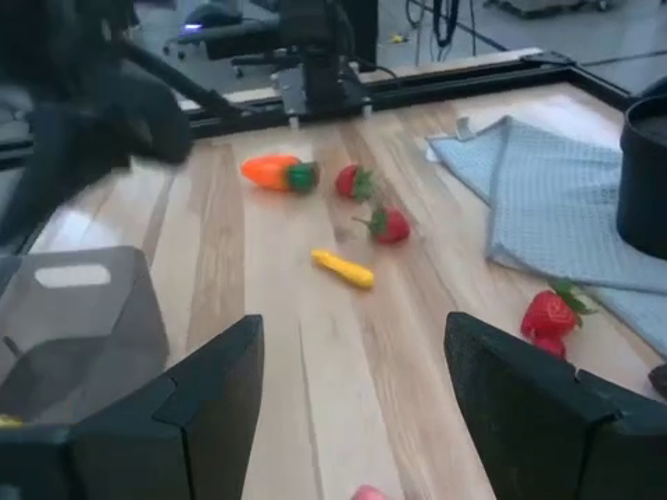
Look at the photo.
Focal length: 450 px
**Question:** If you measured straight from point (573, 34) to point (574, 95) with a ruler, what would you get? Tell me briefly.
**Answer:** Around 3797mm, point to point.

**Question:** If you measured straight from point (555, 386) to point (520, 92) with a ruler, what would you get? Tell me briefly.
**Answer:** Around 703mm, point to point.

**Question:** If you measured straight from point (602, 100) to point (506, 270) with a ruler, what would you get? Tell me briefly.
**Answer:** Around 398mm, point to point.

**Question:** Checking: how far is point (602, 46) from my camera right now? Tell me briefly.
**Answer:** It's about 3431mm away.

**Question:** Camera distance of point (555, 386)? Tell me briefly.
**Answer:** That's 69mm.

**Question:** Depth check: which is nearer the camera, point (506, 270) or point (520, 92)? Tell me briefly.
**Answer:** Looks like point (506, 270).

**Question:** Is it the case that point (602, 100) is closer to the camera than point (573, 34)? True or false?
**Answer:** true

